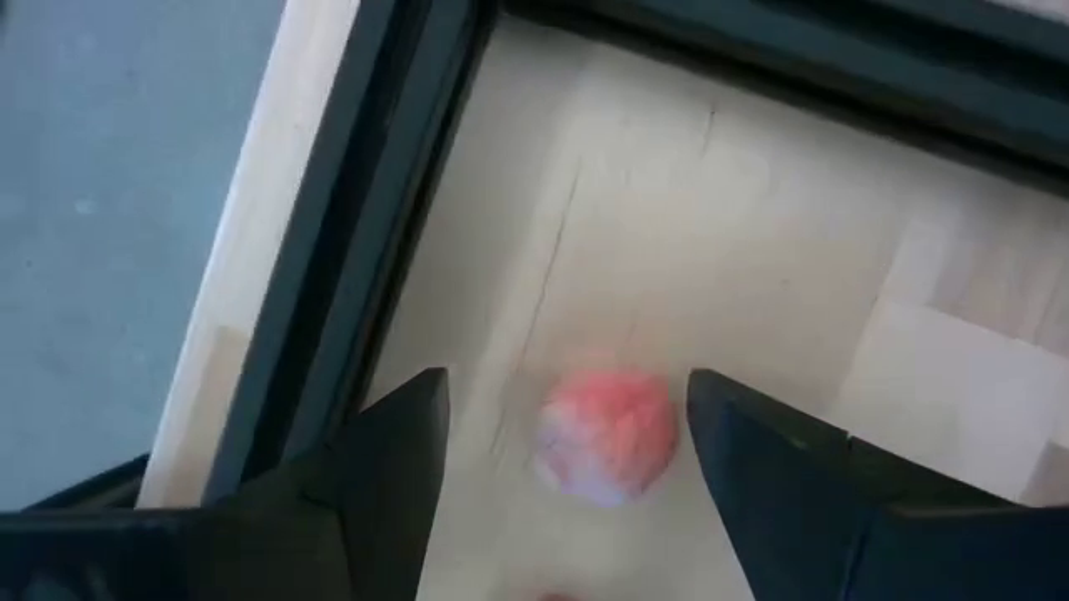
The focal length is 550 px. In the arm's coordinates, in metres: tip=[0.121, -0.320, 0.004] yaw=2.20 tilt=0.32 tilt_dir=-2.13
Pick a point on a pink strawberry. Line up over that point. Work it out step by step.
Pink strawberry: pixel (610, 433)
Where the gripper would land: (587, 384)
Gap right in the picture: about 0.004 m
Gap up in the picture: about -0.009 m
Picture right, in the arm's axes = (cos(yaw), sin(yaw)) = (cos(2.20), sin(2.20)) = (-0.589, 0.808)
Picture up, in the arm's axes = (-sin(yaw), cos(yaw)) = (-0.808, -0.589)
Move = gap right * picture right + gap up * picture up = 0.004 * (-0.589, 0.808) + (-0.009) * (-0.808, -0.589) = (0.005, 0.009) m
Target = tip + move = (0.121, -0.320) + (0.005, 0.009) = (0.126, -0.311) m
Distance to move = sqrt(0.005^2 + 0.009^2) = 0.010 m
Lined up before moving (within 0.02 m)? 0.010 < 0.02, so yes
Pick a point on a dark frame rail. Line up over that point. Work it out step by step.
Dark frame rail: pixel (359, 201)
Where the gripper would land: (587, 384)
Gap right in the picture: about -0.042 m
Gap up in the picture: about 0.038 m
Picture right, in the arm's axes = (cos(yaw), sin(yaw)) = (cos(2.20), sin(2.20)) = (-0.589, 0.808)
Picture up, in the arm's axes = (-sin(yaw), cos(yaw)) = (-0.808, -0.589)
Move = gap right * picture right + gap up * picture up = -0.042 * (-0.589, 0.808) + 0.038 * (-0.808, -0.589) = (-0.006, -0.056) m
Target = tip + move = (0.121, -0.320) + (-0.006, -0.056) = (0.115, -0.376) m
Distance to move = sqrt((-0.006)^2 + (-0.056)^2) = 0.056 m
Lined up before moving (within 0.02 m)? 0.056 >= 0.02, so no
